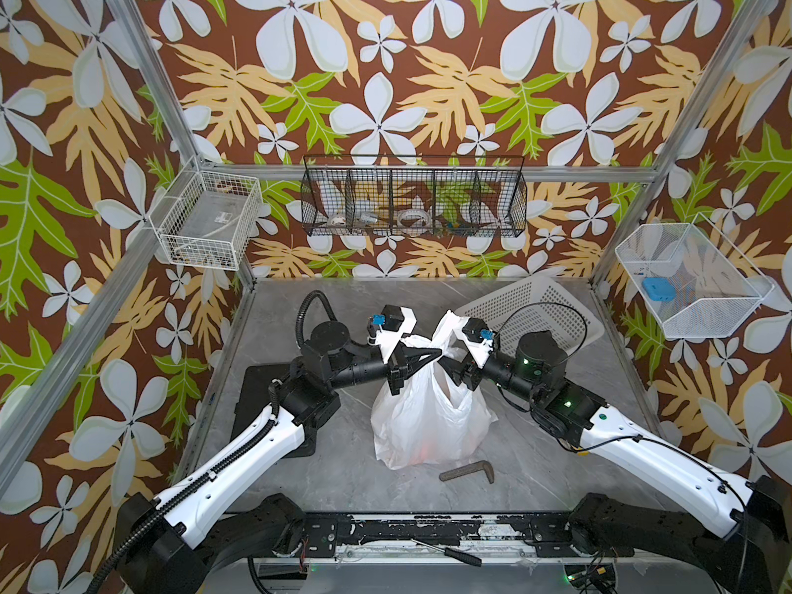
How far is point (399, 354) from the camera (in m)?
0.587
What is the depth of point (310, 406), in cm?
53.0
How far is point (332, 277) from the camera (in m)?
1.272
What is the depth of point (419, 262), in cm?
122.0
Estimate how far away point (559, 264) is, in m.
1.239
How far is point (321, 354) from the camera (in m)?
0.505
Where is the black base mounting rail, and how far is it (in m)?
(551, 527), 0.776 m
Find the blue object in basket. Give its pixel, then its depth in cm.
(659, 289), 84.1 cm
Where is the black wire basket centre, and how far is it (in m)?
(368, 194), 1.009 m
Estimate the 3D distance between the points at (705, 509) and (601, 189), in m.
0.842
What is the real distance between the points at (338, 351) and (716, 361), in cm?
80.1
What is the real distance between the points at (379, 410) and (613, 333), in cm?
83.5
